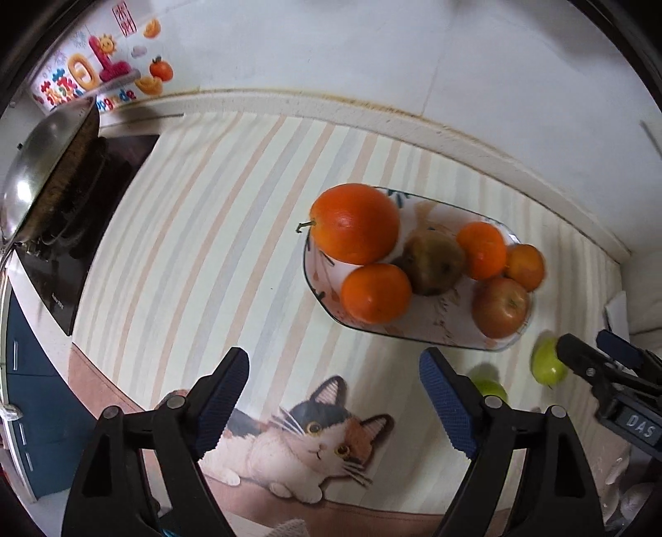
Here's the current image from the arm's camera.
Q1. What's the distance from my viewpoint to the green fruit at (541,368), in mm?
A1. about 213 mm

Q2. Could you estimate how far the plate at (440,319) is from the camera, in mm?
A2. about 249 mm

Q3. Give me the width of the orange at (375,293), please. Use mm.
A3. about 62 mm

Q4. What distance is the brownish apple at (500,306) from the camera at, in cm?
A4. about 19.8 cm

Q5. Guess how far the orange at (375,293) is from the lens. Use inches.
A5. about 8.0 in

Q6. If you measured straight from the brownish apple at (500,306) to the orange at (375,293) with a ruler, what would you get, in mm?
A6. about 121 mm

